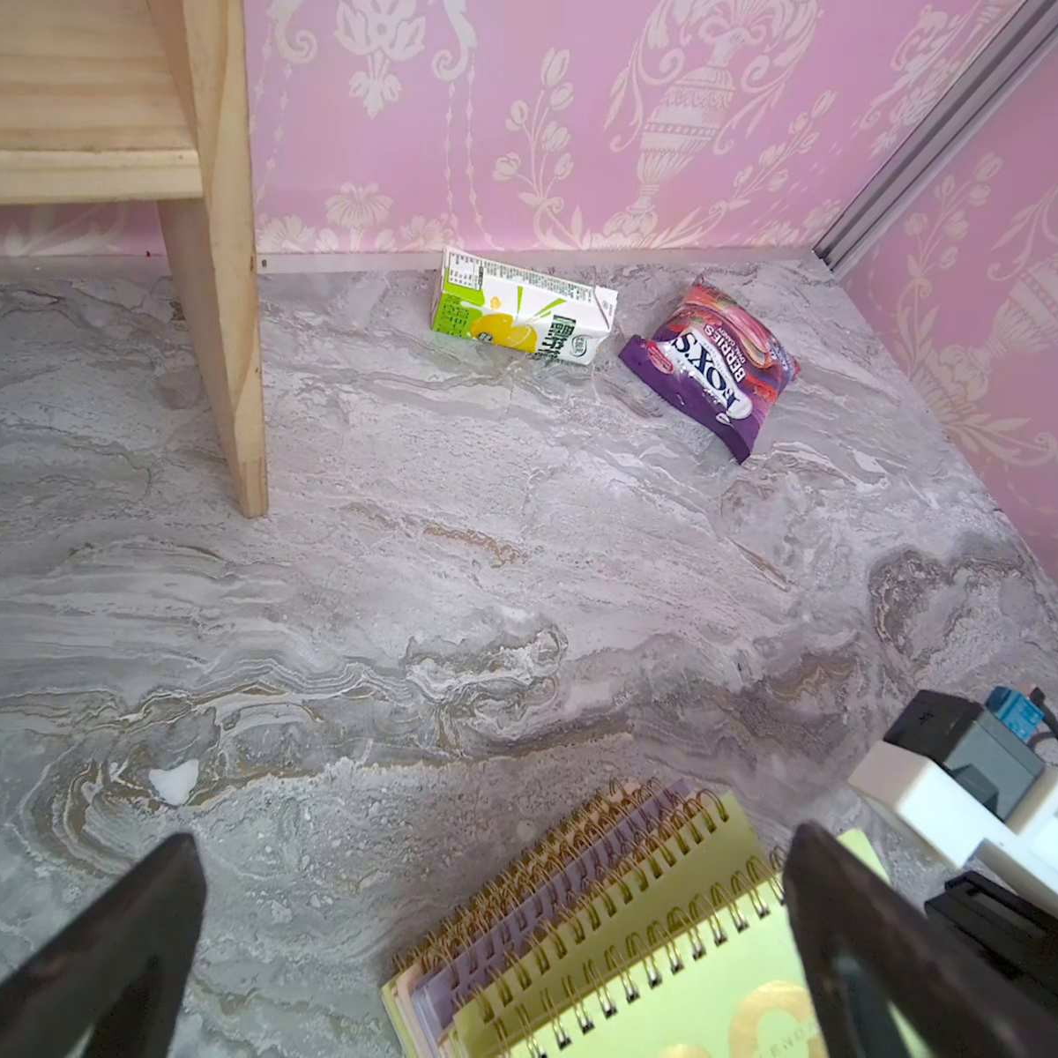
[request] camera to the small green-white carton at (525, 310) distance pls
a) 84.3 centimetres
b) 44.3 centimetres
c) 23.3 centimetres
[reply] b)
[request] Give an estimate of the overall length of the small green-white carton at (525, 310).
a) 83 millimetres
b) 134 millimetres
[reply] b)
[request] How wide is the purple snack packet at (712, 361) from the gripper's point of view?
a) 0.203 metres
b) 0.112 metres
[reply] b)
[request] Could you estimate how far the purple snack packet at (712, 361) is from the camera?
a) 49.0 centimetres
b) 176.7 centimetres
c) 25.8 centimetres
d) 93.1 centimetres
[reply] a)
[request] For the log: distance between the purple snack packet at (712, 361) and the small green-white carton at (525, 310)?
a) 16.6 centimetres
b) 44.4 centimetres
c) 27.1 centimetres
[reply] a)
